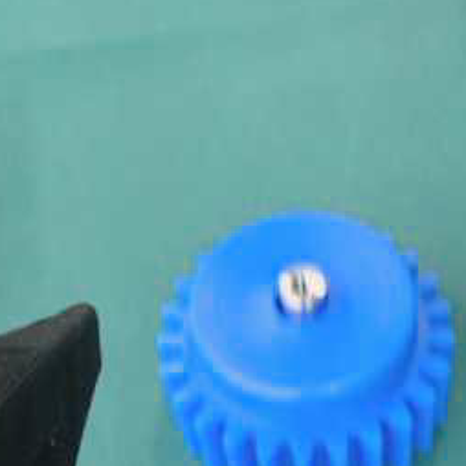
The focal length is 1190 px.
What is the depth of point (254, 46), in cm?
42.3
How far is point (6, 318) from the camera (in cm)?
36.2
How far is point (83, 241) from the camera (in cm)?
37.7
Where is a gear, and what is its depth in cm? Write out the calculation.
Pixel: (307, 340)
Endpoints: (160, 361), (452, 361)
Apparent size = 452 − 160 = 292 px
True size ≈ 7.8 cm
Distance = focal length × true size ÷ apparent size = 1190 × 7.8 ÷ 292 = 31.8 cm
